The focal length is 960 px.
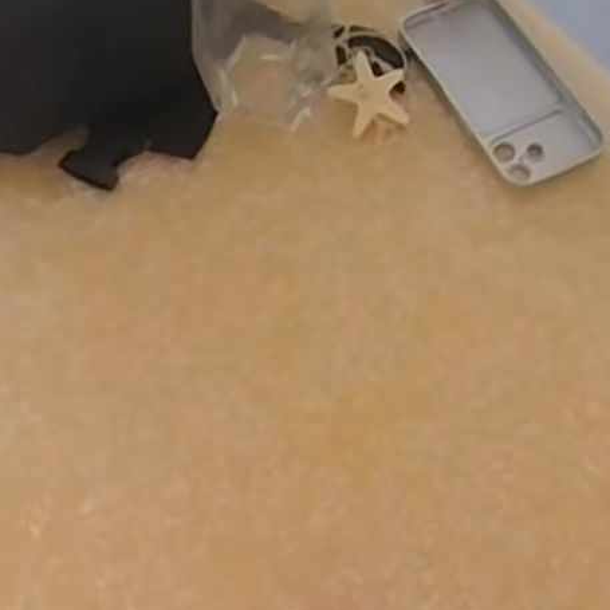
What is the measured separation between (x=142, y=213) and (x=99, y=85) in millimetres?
92

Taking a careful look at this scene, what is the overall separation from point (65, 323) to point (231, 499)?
14.6 centimetres

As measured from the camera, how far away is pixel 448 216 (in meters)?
0.58

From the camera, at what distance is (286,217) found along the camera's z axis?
1.939 feet

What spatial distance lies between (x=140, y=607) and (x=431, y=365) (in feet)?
0.65

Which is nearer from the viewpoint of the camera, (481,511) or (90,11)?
(481,511)

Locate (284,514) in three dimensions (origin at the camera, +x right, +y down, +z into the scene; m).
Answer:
(-0.010, 0.109, 0.510)

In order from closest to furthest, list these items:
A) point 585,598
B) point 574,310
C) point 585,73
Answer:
point 585,598 → point 574,310 → point 585,73

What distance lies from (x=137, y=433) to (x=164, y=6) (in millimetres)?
273

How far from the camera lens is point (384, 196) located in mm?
594

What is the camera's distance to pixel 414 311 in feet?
1.82

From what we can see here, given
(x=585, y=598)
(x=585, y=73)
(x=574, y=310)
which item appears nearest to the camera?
(x=585, y=598)

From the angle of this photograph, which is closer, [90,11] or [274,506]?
[274,506]

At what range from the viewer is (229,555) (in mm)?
503

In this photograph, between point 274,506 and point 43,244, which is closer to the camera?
point 274,506

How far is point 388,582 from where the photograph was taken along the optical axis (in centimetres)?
49.2

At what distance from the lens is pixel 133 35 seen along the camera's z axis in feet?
2.00

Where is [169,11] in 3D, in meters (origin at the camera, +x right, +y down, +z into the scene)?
(-0.087, -0.189, 0.607)

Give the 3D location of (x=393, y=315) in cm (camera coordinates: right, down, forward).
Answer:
(5.1, 0.6, 55.5)

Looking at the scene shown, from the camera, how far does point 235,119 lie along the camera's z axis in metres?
0.61

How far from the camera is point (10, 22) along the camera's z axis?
61.2 cm

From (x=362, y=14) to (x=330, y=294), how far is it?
22.6 centimetres

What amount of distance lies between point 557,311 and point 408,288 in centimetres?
8.7
